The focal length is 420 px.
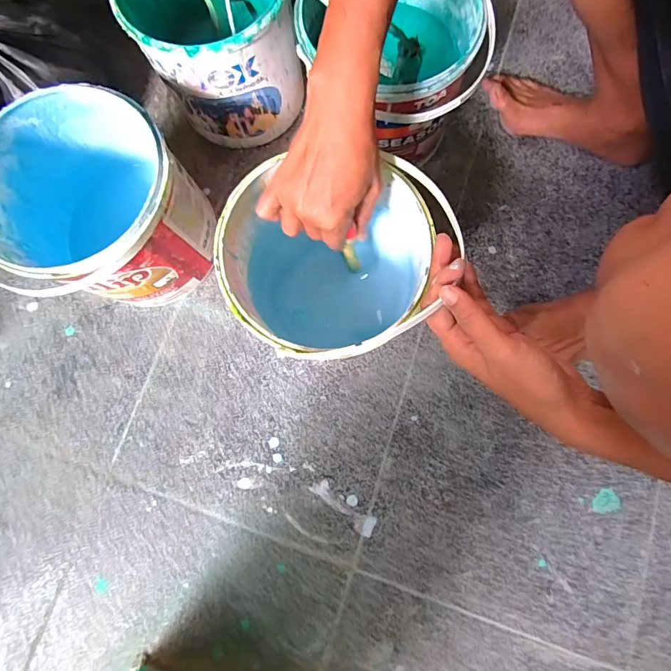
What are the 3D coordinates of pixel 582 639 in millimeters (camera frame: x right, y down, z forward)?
(265, 318, 491)

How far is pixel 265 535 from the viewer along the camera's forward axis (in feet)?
1.683

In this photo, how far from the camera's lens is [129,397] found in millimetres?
532

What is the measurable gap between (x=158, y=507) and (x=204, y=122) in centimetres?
46.3

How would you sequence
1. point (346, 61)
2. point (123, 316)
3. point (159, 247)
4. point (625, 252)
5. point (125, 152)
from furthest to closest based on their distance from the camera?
point (123, 316)
point (125, 152)
point (159, 247)
point (346, 61)
point (625, 252)

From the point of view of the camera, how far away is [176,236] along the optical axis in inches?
16.68

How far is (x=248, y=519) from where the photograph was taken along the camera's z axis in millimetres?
515

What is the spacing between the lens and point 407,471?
20.27 inches

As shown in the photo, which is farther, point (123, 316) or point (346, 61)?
point (123, 316)

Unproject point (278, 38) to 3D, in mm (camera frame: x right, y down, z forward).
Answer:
(-61, -318, 412)

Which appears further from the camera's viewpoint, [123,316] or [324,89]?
[123,316]

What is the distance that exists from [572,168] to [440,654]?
597 mm

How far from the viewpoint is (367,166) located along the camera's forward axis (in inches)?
11.71

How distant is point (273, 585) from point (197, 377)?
0.246m

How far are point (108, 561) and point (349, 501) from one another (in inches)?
11.02

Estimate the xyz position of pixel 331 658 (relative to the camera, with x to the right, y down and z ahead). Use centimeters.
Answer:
(-0.2, 34.0, 50.1)

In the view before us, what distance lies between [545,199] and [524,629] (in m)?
0.501

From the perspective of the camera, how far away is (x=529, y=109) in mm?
499

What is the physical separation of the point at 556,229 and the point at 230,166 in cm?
44.6

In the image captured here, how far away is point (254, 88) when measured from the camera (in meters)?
0.445

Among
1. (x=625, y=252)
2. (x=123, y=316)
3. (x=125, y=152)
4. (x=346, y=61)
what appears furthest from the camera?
(x=123, y=316)

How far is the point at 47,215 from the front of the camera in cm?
49.4
